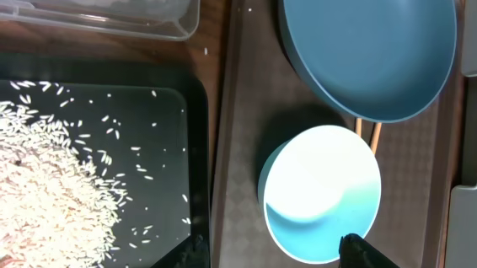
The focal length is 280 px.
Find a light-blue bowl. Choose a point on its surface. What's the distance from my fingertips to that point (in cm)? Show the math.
Where the fingertips would meet: at (269, 248), depth ≈ 9.5 cm
Light-blue bowl: at (318, 183), depth ≈ 28.3 cm
Ahead = object depth - fingertip depth = 28.3 - 9.5 = 18.8 cm
Right of the fingertips ≈ 4.9 cm
Down from the fingertips ≈ -0.1 cm
Total distance = sqrt(ahead^2 + right^2 + down^2) = sqrt(18.8^2 + 4.9^2 + (-0.1)^2) = 19.4 cm
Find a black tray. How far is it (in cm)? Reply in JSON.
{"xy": [90, 77], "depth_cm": 20.0}
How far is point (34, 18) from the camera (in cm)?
18.5
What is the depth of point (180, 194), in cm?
23.2
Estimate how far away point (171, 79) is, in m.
0.222
